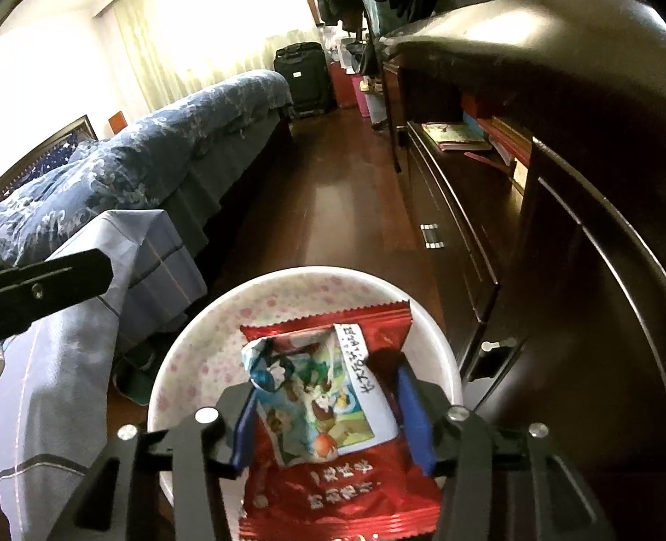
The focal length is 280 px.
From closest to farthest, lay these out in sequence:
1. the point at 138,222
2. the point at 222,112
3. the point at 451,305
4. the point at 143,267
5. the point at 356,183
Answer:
the point at 138,222 < the point at 143,267 < the point at 451,305 < the point at 222,112 < the point at 356,183

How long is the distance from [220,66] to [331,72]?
121.0 cm

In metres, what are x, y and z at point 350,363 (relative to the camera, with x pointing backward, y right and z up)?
(-0.098, 0.006, -0.034)

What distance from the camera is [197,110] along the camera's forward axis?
2.379ft

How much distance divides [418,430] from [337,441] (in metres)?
0.031

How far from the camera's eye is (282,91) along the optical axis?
1512 millimetres

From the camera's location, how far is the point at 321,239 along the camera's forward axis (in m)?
0.992

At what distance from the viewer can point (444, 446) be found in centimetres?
6.2

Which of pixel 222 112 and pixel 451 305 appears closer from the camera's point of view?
pixel 451 305

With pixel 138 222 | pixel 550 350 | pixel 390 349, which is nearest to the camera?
pixel 390 349

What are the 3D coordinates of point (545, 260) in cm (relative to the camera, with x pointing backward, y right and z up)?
(-15.2, 14.3, 0.9)

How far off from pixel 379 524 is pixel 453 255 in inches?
16.77

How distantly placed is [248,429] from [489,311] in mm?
293

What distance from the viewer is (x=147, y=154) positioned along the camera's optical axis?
0.540 metres

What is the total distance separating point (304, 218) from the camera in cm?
111.8

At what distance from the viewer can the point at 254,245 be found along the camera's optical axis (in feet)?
3.448

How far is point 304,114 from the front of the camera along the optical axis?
2.309 meters

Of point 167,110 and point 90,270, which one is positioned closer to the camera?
point 90,270

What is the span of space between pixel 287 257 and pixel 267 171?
798mm

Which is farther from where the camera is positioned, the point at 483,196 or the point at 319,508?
the point at 483,196

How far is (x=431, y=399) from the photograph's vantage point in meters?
0.082

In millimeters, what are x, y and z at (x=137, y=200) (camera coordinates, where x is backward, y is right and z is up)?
(-506, -432, 163)

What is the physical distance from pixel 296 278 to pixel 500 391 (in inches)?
9.47
